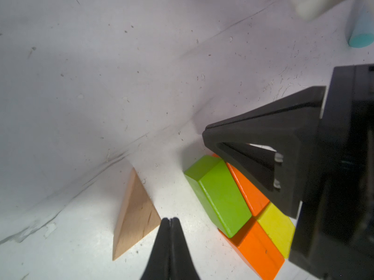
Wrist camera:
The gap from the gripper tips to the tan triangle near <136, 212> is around 0.030 meters.
